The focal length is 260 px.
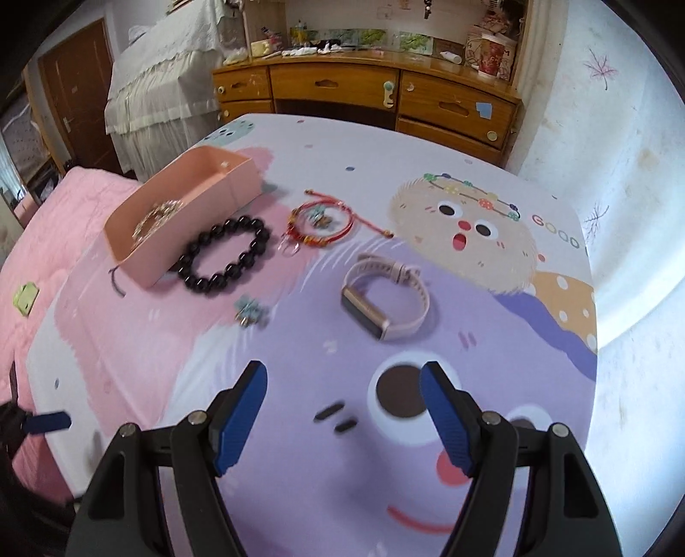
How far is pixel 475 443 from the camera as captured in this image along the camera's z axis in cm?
6.3

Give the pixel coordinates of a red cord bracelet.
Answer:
(321,221)

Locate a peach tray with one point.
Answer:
(129, 253)

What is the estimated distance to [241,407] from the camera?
0.269 feet

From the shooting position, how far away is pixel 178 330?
0.630 ft

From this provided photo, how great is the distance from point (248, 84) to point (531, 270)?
1131 mm

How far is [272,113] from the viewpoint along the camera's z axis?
33.05 inches

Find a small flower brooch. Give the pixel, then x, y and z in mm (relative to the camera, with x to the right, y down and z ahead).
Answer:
[251,313], at (-73, 14, 197)

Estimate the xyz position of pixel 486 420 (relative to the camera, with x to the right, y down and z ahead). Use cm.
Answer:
(4.6, 4.1, 6.9)

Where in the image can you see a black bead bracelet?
(225, 257)

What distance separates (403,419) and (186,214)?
256 mm

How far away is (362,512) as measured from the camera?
12.5 cm

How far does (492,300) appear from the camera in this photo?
202mm

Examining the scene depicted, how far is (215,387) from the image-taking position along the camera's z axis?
169 millimetres

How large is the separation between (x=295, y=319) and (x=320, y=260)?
0.06m

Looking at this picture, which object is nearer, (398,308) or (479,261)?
(398,308)

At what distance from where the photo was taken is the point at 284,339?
0.620ft

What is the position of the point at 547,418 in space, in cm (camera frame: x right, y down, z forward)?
(16.4, 9.9, 14.5)

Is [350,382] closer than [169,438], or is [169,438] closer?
[169,438]

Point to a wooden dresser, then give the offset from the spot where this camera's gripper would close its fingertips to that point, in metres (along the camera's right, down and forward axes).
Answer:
(385, 99), offset (0.128, -0.635, 0.500)

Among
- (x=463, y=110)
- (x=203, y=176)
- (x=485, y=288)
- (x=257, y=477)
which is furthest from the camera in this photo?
(x=463, y=110)

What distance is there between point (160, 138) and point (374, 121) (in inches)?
49.76

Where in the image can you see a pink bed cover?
[52, 206]
